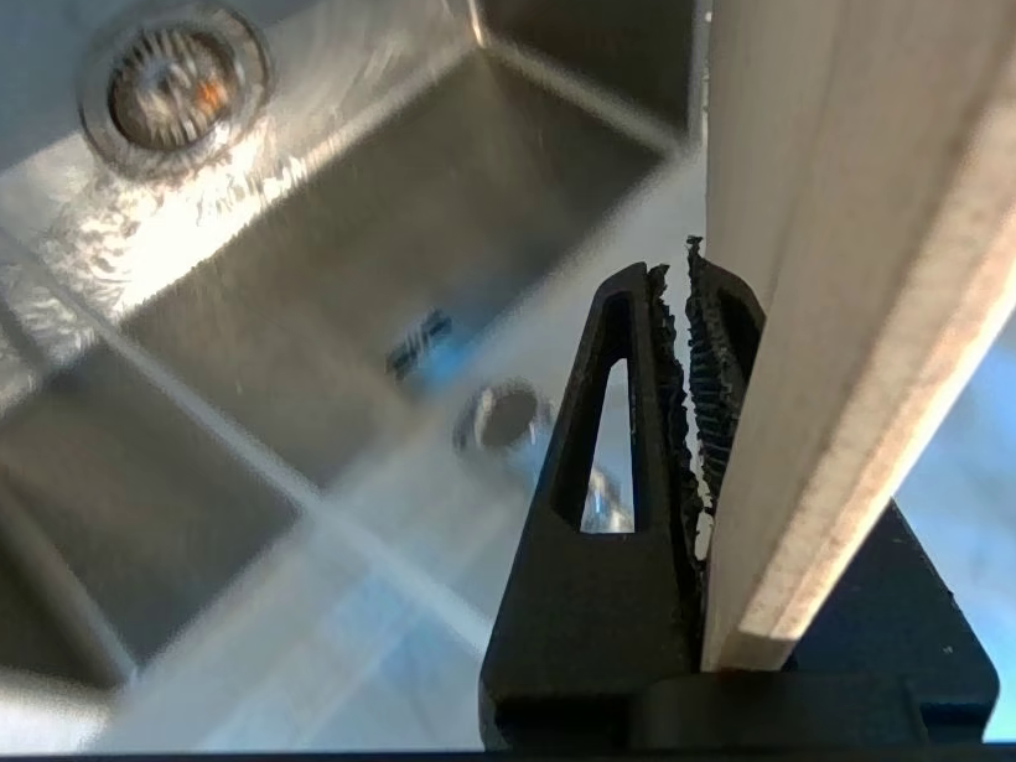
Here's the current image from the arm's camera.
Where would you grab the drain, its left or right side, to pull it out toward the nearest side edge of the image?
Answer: left
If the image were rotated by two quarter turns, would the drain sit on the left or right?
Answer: right
